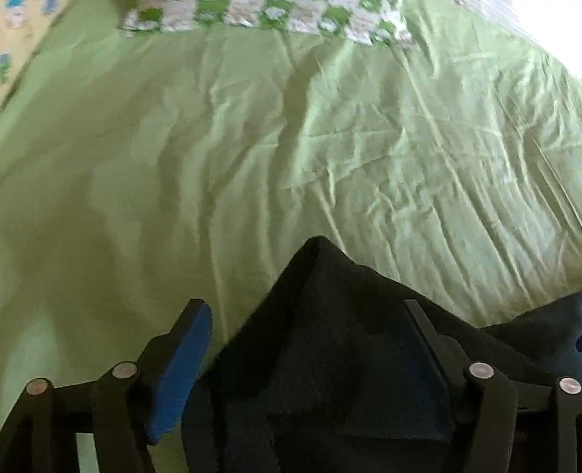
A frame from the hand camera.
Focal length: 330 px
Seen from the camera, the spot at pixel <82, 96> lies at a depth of 219 mm.
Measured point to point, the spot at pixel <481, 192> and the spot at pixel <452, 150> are 53 mm apart.
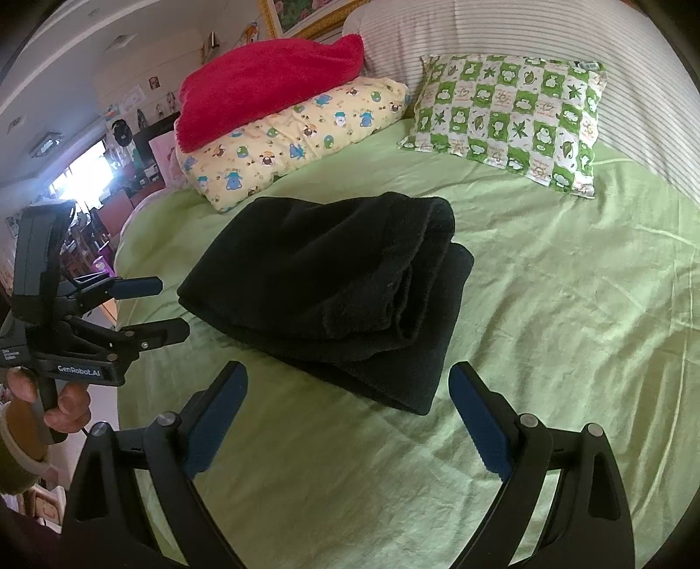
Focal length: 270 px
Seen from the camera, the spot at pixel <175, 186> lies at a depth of 535 mm.
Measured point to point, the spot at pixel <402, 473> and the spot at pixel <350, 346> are 83 mm apart.
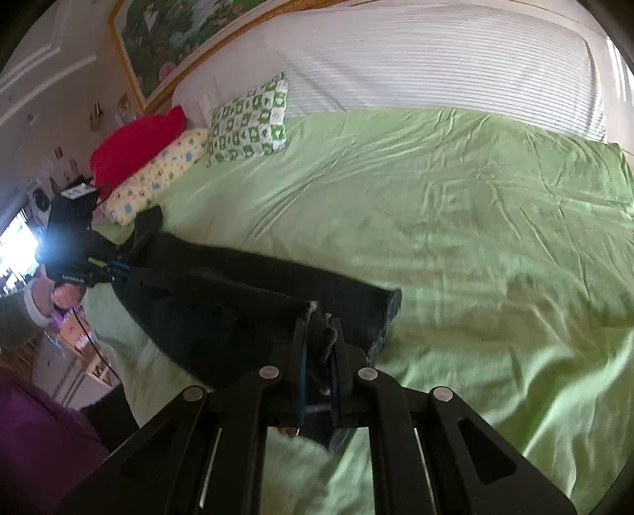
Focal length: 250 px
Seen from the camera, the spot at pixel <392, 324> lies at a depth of 169 mm.
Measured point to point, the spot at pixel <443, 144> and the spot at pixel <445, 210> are 189 mm apart.
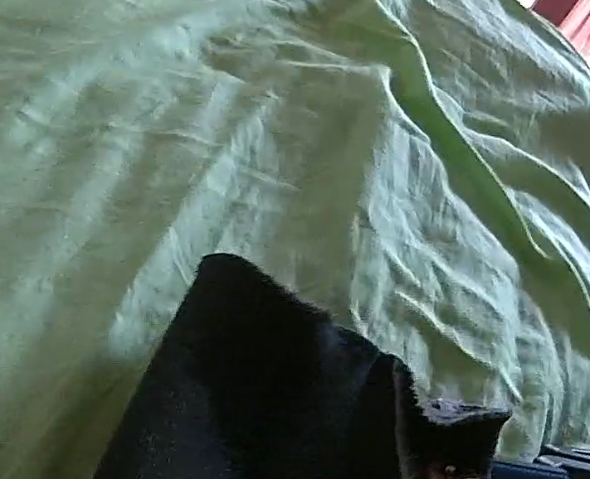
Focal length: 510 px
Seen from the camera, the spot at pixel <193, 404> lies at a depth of 103 mm.
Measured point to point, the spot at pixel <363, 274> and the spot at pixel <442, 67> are 166 mm apart.
